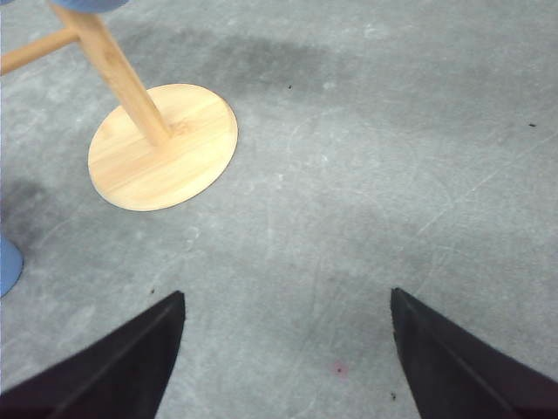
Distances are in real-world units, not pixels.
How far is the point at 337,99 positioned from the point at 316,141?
56 millimetres

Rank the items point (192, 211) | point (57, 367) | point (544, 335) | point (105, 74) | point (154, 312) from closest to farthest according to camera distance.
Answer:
1. point (57, 367)
2. point (154, 312)
3. point (544, 335)
4. point (105, 74)
5. point (192, 211)

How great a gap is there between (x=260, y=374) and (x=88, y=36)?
259 mm

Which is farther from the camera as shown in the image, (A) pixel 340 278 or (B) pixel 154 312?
(A) pixel 340 278

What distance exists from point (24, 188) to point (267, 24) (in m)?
0.316

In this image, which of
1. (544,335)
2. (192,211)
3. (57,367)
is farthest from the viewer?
(192,211)

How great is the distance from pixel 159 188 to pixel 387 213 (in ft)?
0.659

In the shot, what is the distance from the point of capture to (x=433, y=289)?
0.284 meters

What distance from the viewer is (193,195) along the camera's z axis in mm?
354

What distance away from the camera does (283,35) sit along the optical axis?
450 mm

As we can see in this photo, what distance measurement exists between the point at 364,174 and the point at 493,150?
0.108 m

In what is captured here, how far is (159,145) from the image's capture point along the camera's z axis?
1.216 feet

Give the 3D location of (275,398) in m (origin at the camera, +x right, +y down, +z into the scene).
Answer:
(-0.008, 0.127, 0.265)

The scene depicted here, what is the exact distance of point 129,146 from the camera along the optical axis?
37.9 cm

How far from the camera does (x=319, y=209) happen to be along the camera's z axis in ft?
1.084

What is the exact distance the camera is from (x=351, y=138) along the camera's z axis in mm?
361

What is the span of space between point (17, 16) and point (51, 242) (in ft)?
1.370

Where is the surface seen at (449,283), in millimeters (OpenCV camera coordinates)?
(117, 53, 284)

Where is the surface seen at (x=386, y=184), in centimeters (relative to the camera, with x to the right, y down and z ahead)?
(8.4, -2.0, 33.1)

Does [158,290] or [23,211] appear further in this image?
[23,211]

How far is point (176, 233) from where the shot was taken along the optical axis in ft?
1.122

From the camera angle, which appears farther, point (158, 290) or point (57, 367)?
point (158, 290)

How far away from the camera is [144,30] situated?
0.499 metres
